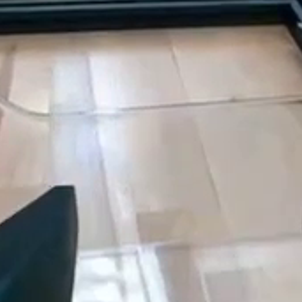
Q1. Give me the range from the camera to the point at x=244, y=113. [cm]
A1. Looks like 38.7 cm.

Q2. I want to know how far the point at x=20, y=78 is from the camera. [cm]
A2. Maybe 40.7 cm.

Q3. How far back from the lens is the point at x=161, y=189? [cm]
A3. Estimated at 33.1 cm.

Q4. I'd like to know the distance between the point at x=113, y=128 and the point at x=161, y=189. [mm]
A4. 63 mm

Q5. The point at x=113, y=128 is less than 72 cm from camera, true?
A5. Yes.

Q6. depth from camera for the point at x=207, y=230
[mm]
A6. 310 mm from the camera.

